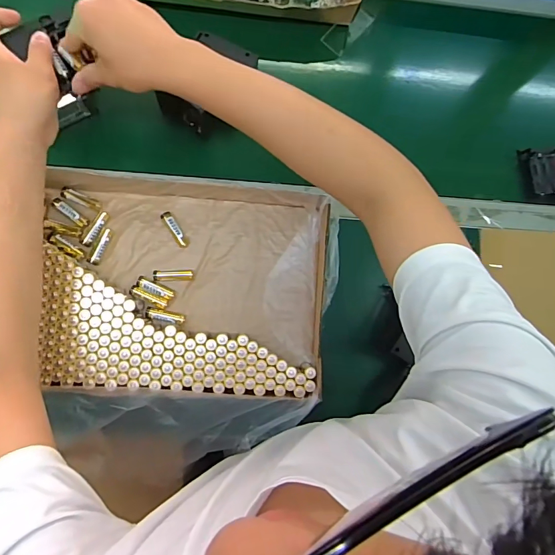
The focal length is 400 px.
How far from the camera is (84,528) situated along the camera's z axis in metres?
0.295

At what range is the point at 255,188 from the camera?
1.638 ft

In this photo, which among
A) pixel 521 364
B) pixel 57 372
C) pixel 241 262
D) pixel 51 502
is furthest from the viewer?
pixel 241 262

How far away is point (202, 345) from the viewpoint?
1.549 ft

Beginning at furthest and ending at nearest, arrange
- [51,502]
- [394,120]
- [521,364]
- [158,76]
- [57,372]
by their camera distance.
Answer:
[394,120], [57,372], [158,76], [51,502], [521,364]

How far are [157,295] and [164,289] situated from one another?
0.039ft

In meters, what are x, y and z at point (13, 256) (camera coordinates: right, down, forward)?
(-0.253, -0.020, 0.382)

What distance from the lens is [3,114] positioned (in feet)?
1.296

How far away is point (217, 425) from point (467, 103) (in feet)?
2.973

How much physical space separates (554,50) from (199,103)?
68.0cm

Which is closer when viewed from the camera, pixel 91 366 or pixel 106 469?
pixel 91 366

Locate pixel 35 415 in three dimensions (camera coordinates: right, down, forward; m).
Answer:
(-0.217, 0.124, 0.358)

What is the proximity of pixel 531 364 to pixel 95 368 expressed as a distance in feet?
1.401

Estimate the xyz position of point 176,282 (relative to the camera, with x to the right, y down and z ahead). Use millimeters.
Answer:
(-132, 7, 524)

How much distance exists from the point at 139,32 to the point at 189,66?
0.055 meters

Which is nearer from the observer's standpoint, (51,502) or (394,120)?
(51,502)

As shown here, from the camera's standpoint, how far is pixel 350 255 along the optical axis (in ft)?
1.739

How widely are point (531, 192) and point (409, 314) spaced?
0.389 meters

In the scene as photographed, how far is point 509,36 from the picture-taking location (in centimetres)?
80.4

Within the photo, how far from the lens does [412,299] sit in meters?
0.327

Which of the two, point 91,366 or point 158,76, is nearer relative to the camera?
point 158,76

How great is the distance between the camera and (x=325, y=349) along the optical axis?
22.82 inches

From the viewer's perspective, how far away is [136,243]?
0.523m
